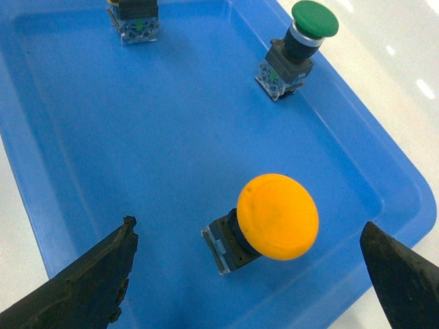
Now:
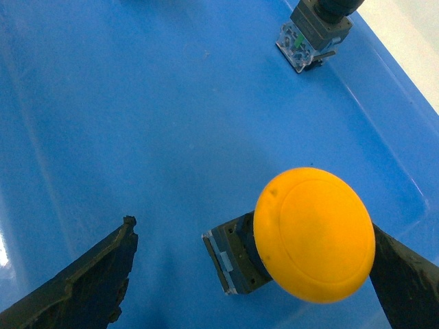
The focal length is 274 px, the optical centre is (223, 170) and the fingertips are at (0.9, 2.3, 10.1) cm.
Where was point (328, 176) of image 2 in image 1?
[286, 179]
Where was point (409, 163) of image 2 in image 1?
[367, 169]
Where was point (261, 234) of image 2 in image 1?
[241, 216]
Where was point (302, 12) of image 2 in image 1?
[274, 55]
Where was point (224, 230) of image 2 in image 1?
[218, 223]
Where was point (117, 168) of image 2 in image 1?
[133, 183]
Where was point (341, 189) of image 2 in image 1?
[294, 187]
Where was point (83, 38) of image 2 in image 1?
[100, 82]
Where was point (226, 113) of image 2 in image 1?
[216, 136]
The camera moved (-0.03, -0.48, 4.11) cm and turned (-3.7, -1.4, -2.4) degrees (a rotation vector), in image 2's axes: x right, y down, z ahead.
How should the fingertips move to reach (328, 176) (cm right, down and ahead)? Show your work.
Match in image 1: (286, 179)
Lens distortion: small
Without the rotation = (286, 179) rotated by (3.7, 1.4, 2.4) degrees = (293, 164)
Parallax in x = 293 − 328 = -35 px
Pixels from centre = 293 − 223 = 70 px
Depth = (focal length × move right − pixels from centre × move ahead) / parallax = (274 × (-0.03) − 70 × 4.11) / (-35) = (-8.22 − 287.7) / (-35) = -295.92 / (-35) = 8.5 cm
Right of the camera = (x − centre x) × depth / focal length = (328 − 223) × 8.5 / 274 = 3.3 cm
Down from the camera = (y − centre y) × depth / focal length = (176 − 170) × 8.5 / 274 = 0.2 cm
From the fingertips = (right, down, depth) − fingertips = (3.3, 0.2, 8.5) − (0.9, 2.3, 10.1) = (2.4, -2.1, -1.6) cm
Between the fingers? no
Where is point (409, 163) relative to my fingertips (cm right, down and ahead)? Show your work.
Match in image 1: (367, 169)
Lens distortion: small
Without the rotation = (367, 169) rotated by (3.7, 1.4, 2.4) degrees = (376, 157)
Parallax in x = 376 − 409 = -33 px
Pixels from centre = 376 − 223 = 153 px
Depth = (focal length × move right − pixels from centre × move ahead) / parallax = (274 × (-0.03) − 153 × 4.11) / (-33) = (-8.22 − 628.83) / (-33) = -637.05 / (-33) = 19.3 cm
Right of the camera ≈ 13.3 cm
Down from the camera ≈ -0.5 cm
From the fingertips = (right, down, depth) − fingertips = (13.3, -0.5, 19.3) − (0.9, 2.3, 10.1) = (12.4, -2.8, 9.2) cm
Between the fingers? no
